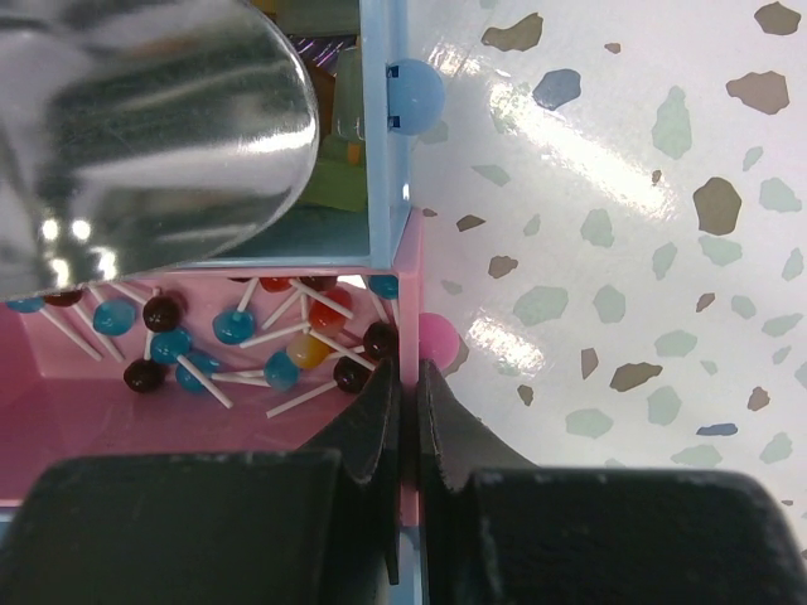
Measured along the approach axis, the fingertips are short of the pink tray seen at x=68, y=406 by 1.1 cm.
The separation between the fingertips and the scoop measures 9.0 cm.
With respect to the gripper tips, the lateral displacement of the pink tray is 13.2 cm to the left.
